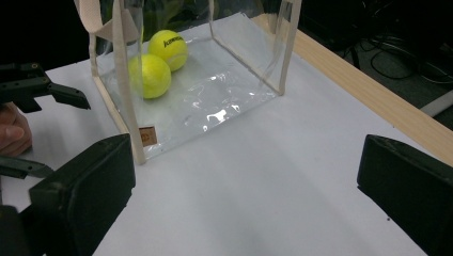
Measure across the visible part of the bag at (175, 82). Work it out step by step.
Real size ≈ 31.3 cm
Edges: (95, 82), (284, 82)
Size in the image = 284 - 95 = 189 px
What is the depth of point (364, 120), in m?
0.357
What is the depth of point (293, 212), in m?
0.269
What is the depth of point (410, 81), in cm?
138.6
